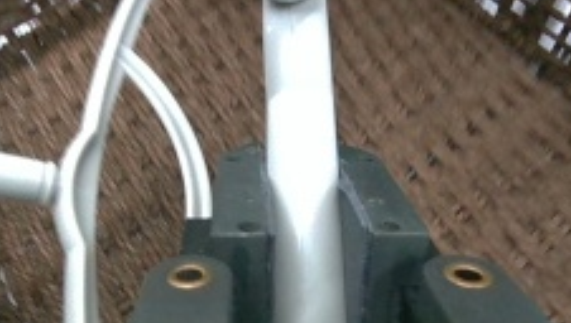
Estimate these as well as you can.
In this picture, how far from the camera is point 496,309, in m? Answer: Roughly 0.067 metres
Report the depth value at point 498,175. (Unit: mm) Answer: Roughly 227 millimetres
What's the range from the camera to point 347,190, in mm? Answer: Roughly 94 millimetres
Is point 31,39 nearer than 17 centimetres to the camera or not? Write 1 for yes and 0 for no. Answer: 0
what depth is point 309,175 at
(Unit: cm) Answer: Roughly 9.9 centimetres
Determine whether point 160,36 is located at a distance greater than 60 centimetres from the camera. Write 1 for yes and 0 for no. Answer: 0
